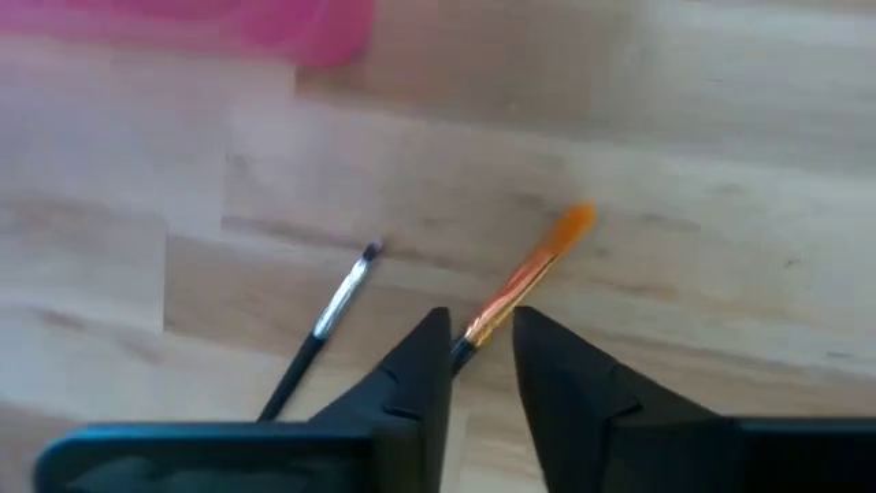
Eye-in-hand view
Prompt: how far is the orange-bristled brush off the gripper centerline, left or right?
Response: 30 mm right.

Prompt: how far is the pink tray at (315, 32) off the gripper centerline, left or right?
Response: 53 mm left.

Prompt: by how far is the orange-bristled brush above or below the gripper axis in the wrist cam image
Response: 14 mm up.

Prompt: What forward distance along the approach axis separates the fingertips from the orange-bristled brush?
Response: Around 38 mm.

Prompt: Relative to the claw's center line in the wrist camera, how far up or down is the pink tray?
Response: 70 mm up.

